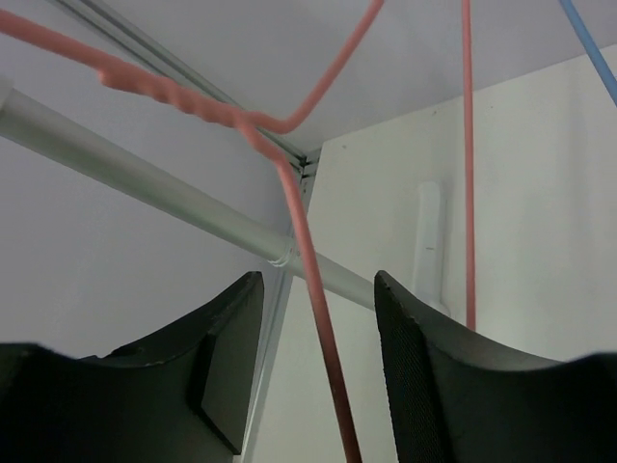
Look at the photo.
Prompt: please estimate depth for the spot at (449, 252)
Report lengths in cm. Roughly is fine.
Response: 46 cm

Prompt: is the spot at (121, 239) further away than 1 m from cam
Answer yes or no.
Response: no

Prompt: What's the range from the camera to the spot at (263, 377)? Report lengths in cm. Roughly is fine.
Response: 61 cm

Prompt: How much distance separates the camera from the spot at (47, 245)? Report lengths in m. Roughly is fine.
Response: 0.47 m

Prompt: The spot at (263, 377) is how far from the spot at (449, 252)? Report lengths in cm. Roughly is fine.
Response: 36 cm

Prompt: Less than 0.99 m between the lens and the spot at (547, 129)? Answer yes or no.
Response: yes

